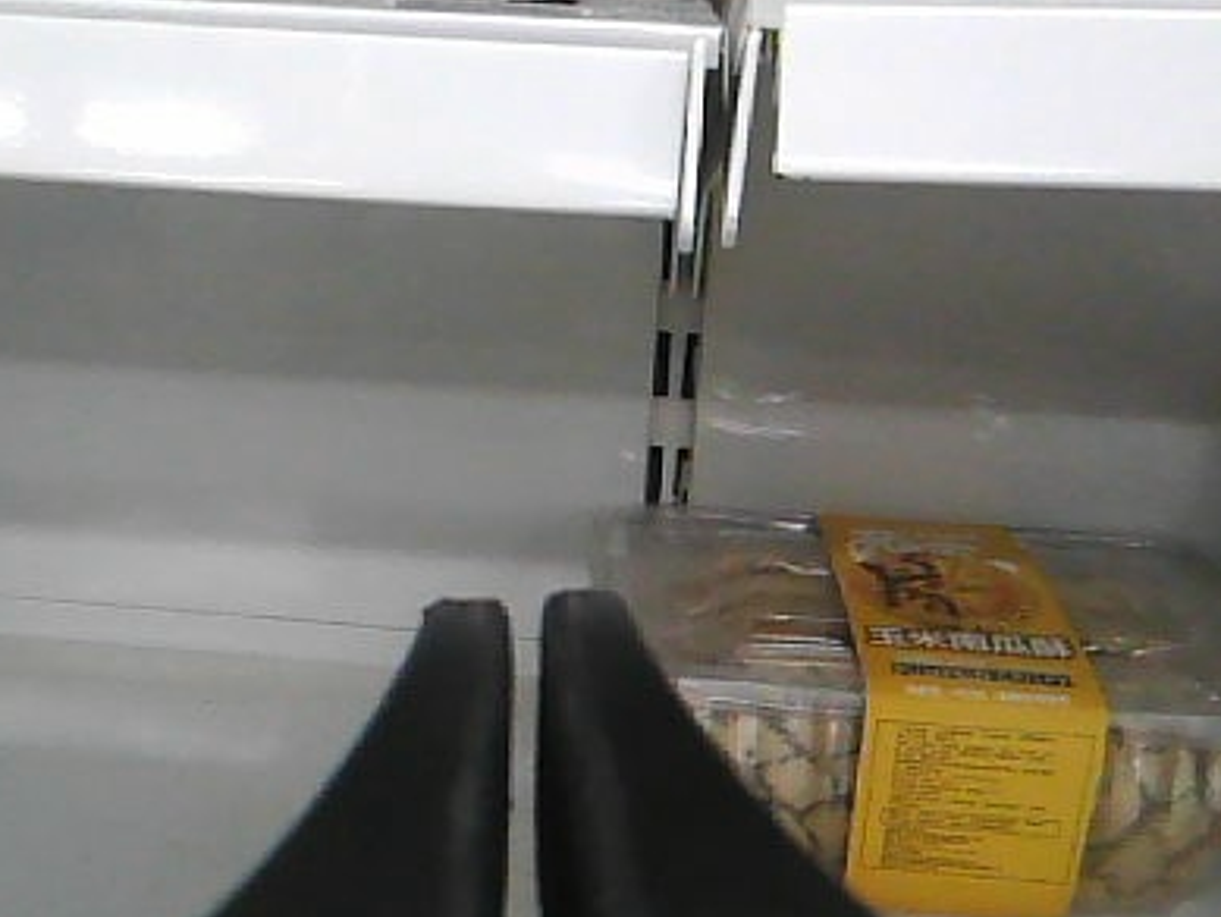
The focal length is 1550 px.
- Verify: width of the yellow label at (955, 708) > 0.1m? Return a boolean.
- False
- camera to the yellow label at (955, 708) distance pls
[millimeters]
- Approximately 472mm.
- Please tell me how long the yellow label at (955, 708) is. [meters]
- About 0.145m, I think.
